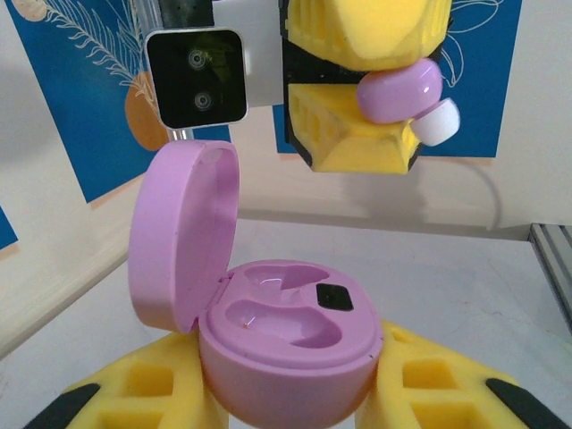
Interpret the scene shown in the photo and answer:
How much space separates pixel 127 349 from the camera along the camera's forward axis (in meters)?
0.471

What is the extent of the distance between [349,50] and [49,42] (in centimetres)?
63.2

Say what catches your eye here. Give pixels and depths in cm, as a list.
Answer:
- pink earbud (399, 92): 8.4 cm

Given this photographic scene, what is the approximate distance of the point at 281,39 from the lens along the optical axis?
0.486 ft

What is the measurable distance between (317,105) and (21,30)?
0.594m

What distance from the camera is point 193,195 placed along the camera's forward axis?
84 mm

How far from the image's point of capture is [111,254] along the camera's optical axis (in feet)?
2.205

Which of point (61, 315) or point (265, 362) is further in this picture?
point (61, 315)

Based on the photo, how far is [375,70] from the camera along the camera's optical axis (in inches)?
3.35

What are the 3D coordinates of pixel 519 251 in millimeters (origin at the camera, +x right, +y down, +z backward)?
(380, 64, -569)

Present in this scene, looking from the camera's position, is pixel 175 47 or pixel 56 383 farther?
pixel 56 383

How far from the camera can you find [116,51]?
2.141 feet

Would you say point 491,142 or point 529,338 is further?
point 491,142

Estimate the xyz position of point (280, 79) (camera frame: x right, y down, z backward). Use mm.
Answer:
(-3, -63, -164)

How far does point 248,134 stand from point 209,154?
0.708m

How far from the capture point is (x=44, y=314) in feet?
1.821

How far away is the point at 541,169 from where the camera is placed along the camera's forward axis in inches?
23.45

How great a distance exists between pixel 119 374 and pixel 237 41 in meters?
0.137
